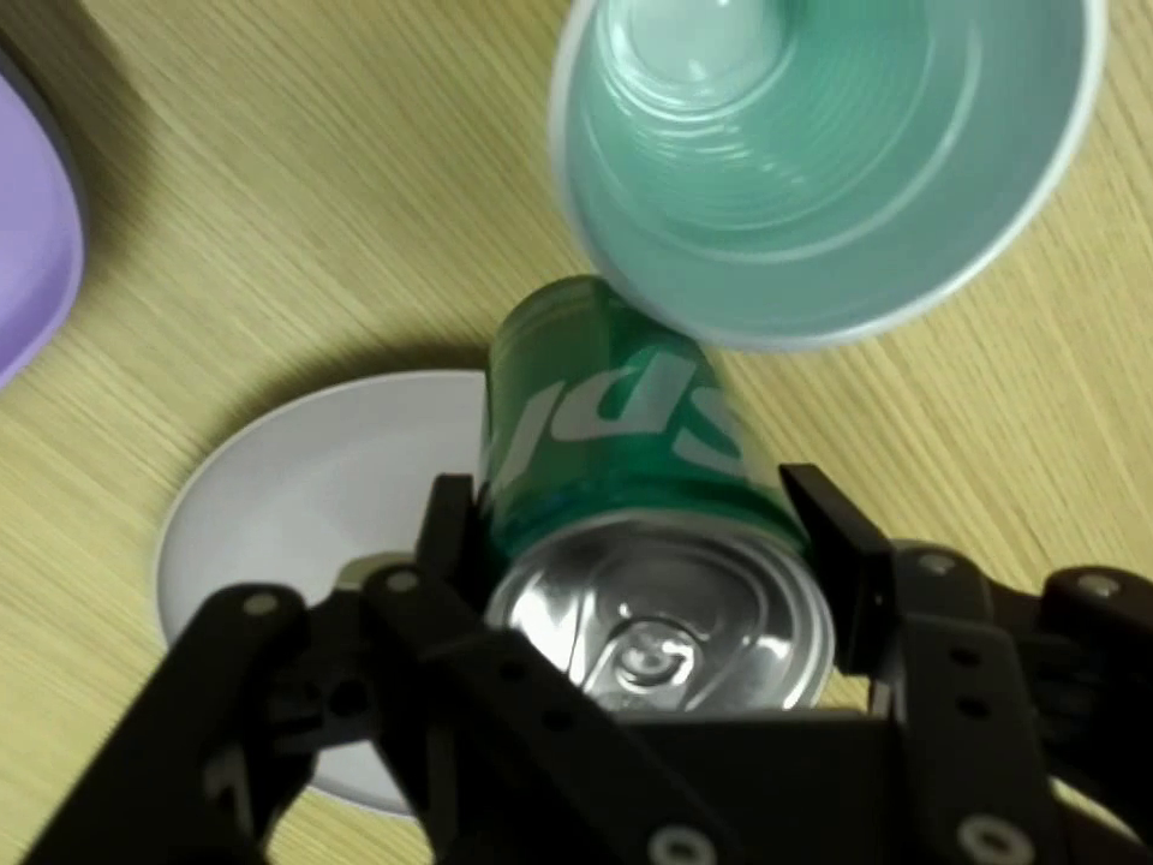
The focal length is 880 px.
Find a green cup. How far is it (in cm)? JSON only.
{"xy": [816, 148], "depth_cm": 22.0}
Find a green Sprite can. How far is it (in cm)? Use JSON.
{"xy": [661, 596], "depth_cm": 13.1}
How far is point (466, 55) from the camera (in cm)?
26.2
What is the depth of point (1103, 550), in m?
0.35
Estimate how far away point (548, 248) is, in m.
0.29
